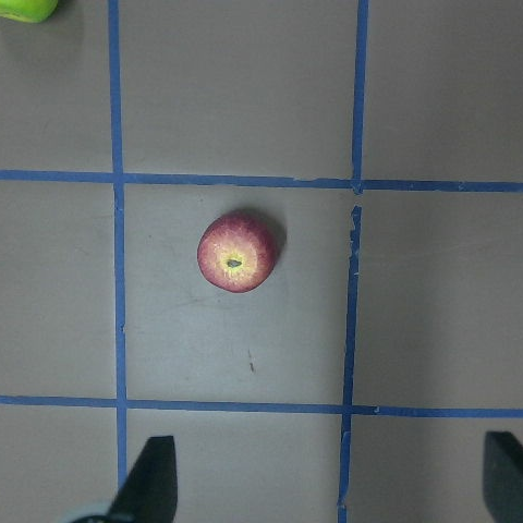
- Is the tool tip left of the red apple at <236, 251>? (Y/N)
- N
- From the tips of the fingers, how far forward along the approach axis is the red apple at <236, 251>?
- 29.8 centimeters
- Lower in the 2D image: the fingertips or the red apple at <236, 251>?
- the fingertips
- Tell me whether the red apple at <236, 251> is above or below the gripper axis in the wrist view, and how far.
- 3.5 centimeters up
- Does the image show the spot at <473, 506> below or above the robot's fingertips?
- below
